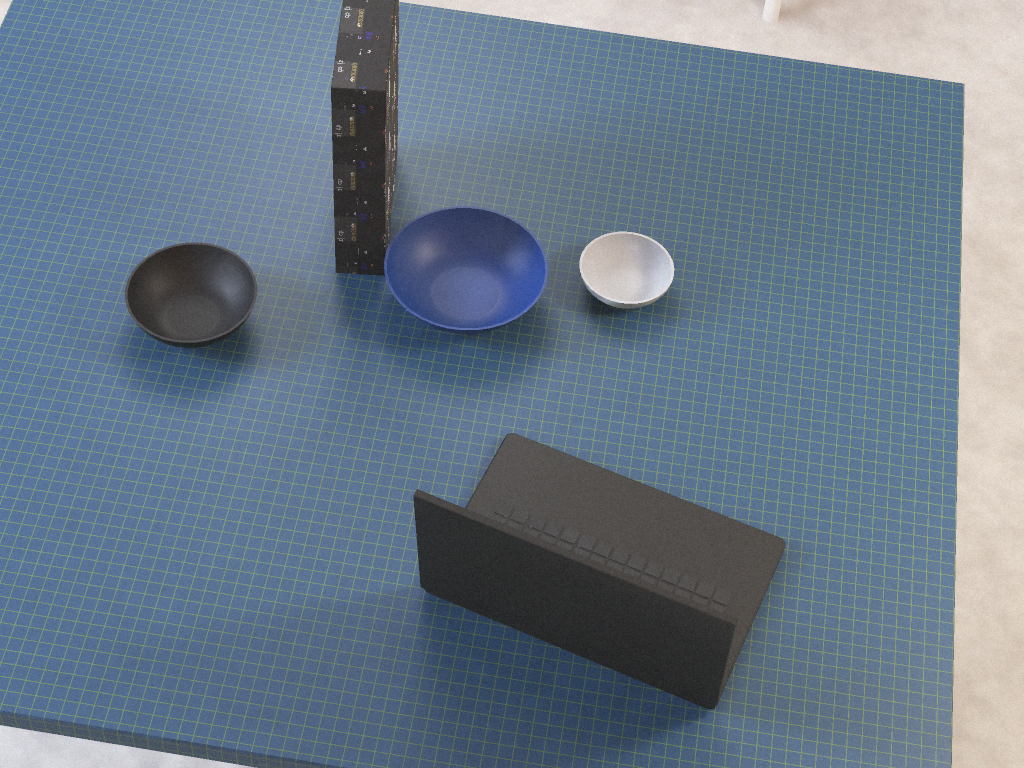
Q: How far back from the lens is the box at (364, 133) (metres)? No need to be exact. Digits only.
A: 2.1
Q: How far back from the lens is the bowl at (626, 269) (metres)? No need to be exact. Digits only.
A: 2.3
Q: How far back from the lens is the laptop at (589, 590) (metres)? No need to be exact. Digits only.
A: 1.9
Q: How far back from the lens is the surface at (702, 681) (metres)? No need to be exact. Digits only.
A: 1.9
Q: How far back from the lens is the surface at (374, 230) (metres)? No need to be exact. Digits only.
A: 2.2
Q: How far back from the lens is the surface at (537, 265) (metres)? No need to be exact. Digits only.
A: 2.3
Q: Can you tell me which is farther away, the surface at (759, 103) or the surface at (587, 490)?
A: surface at (759, 103)
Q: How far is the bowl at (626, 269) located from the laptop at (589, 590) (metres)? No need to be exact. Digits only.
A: 0.6
